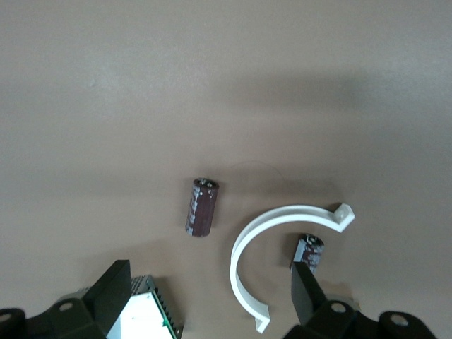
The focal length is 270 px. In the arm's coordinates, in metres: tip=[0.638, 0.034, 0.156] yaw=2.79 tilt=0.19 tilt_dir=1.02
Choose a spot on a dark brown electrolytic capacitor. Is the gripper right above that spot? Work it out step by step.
Dark brown electrolytic capacitor: pixel (205, 192)
Spot straight below the gripper: (224, 188)
Error right in the picture: about -0.020 m
Error up in the picture: about 0.004 m
Picture right, in the arm's axes = (cos(yaw), sin(yaw)) = (cos(2.79), sin(2.79)) = (-0.939, 0.344)
Picture up, in the arm's axes = (-sin(yaw), cos(yaw)) = (-0.344, -0.939)
Move = error right * picture right + error up * picture up = -0.020 * (-0.939, 0.344) + 0.004 * (-0.344, -0.939) = (0.017, -0.011) m
Goal = tip + move = (0.638, 0.034) + (0.017, -0.011) = (0.655, 0.023) m
Length of the move = sqrt(0.017^2 + (-0.011)^2) = 0.02025 m
Lined up (within 0.02 m)? 0.02025 >= 0.02, so no
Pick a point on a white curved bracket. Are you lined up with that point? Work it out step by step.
White curved bracket: pixel (337, 220)
Spot straight below the gripper: (224, 188)
Error right in the picture: about 0.129 m
Error up in the picture: about -0.034 m
Picture right, in the arm's axes = (cos(yaw), sin(yaw)) = (cos(2.79), sin(2.79)) = (-0.939, 0.344)
Picture up, in the arm's axes = (-sin(yaw), cos(yaw)) = (-0.344, -0.939)
Move = error right * picture right + error up * picture up = 0.129 * (-0.939, 0.344) + (-0.034) * (-0.344, -0.939) = (-0.109, 0.076) m
Goal = tip + move = (0.638, 0.034) + (-0.109, 0.076) = (0.529, 0.110) m
Length of the move = sqrt((-0.109)^2 + 0.076^2) = 0.133 m
Lined up (within 0.02 m)? 0.133 >= 0.02, so no
